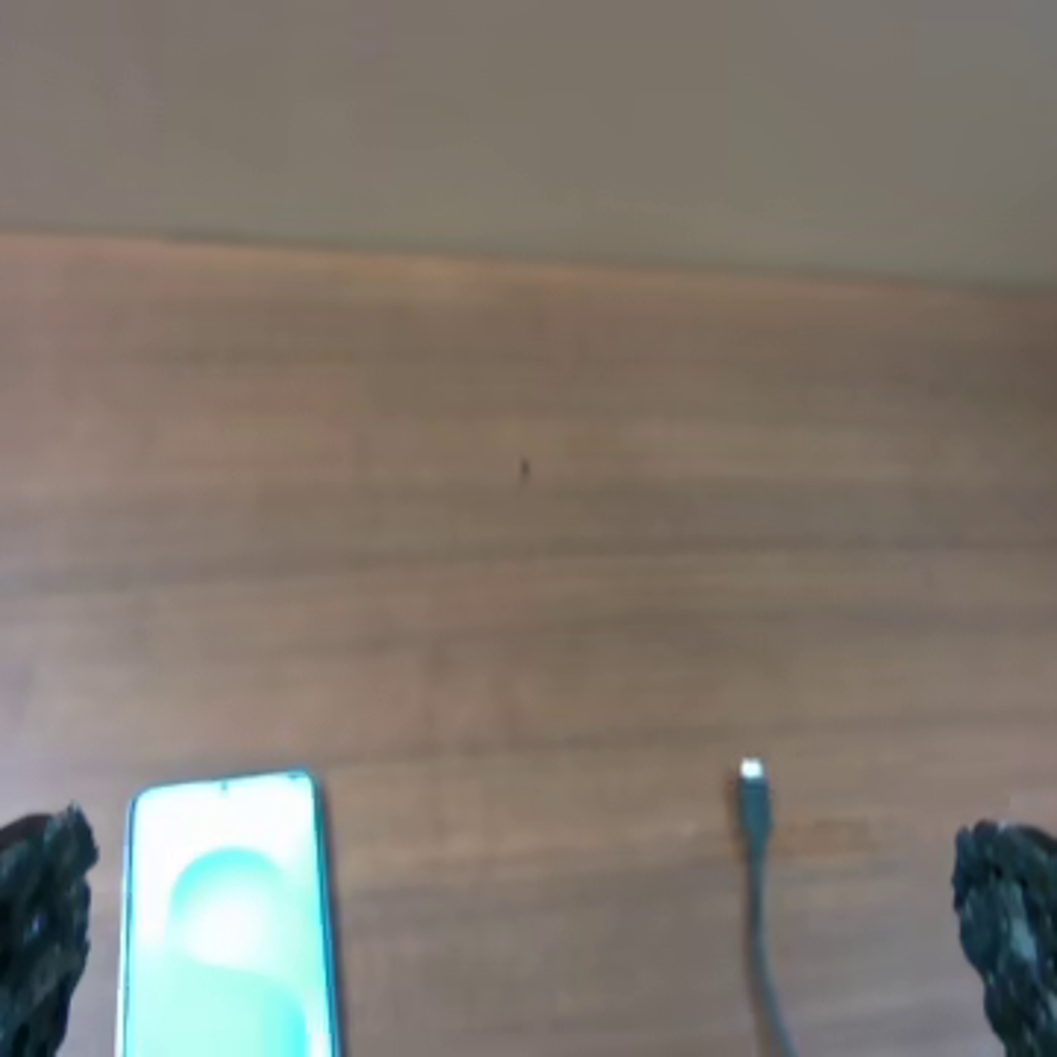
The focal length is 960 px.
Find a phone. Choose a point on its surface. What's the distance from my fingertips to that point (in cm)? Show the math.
Where the fingertips would meet: at (532, 868), depth: about 9.5 cm
Phone: at (227, 938), depth: about 33.6 cm
Forward = object depth - fingertip depth = 33.6 - 9.5 = 24.1 cm
Right of the fingertips: about -11.1 cm
Down from the fingertips: about 11.1 cm
Total distance = sqrt(forward^2 + right^2 + down^2) = sqrt(24.1^2 + (-11.1)^2 + 11.1^2) = 28.8 cm
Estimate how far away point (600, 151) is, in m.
0.557
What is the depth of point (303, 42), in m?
0.481
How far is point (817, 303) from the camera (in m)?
0.643
